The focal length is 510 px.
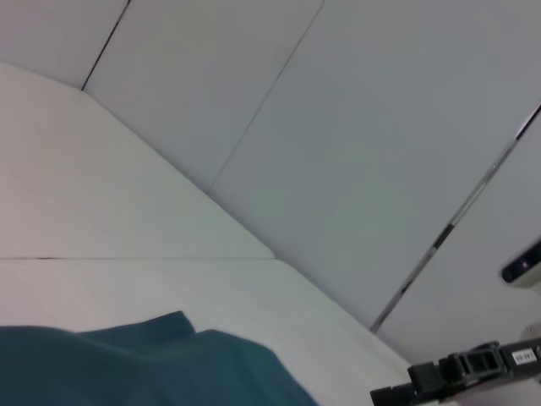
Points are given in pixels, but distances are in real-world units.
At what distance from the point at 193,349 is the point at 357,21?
631 millimetres

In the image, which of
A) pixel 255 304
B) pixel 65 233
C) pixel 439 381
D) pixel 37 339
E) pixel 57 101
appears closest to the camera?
pixel 37 339

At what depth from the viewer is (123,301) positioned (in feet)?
1.493

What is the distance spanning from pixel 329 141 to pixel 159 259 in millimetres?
393

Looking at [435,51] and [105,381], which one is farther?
[435,51]

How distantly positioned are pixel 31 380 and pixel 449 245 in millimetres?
615

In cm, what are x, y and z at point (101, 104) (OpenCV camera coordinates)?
(-33.9, -21.1, 107.3)

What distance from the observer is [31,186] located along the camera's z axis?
555mm

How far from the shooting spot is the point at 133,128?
1.036 metres

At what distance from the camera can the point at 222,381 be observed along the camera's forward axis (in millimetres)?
404

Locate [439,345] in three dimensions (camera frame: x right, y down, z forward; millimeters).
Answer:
(256, 204, 762)

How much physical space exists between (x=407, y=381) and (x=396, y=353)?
0.105 meters

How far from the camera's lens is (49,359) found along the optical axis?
0.329 meters

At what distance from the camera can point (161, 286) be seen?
20.51 inches

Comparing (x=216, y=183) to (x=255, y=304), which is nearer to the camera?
(x=255, y=304)

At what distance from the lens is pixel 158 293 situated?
1.659 feet

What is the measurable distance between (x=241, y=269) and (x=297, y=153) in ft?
0.870

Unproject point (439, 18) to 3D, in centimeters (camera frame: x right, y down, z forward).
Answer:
(26.4, -28.5, 78.8)

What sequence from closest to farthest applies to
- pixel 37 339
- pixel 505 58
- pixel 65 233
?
pixel 37 339 → pixel 65 233 → pixel 505 58

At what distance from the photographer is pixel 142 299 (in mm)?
477

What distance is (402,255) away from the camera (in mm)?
792

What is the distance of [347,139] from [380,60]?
134 mm

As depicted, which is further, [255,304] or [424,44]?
[424,44]
